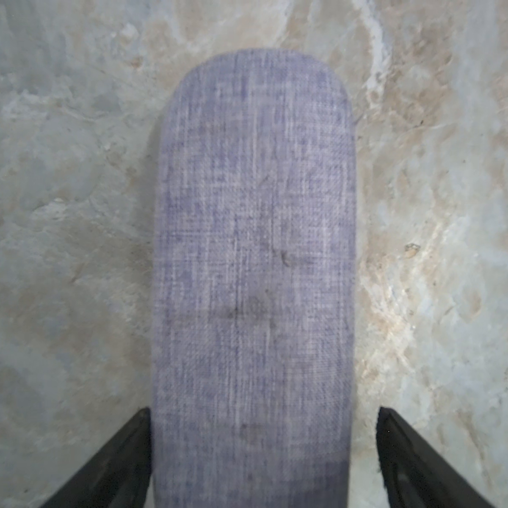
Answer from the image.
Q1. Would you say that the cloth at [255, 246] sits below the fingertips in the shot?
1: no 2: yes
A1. 1: no

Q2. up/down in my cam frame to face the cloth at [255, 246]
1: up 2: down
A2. 1: up

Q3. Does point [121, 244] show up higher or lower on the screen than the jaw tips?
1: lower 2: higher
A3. 2: higher

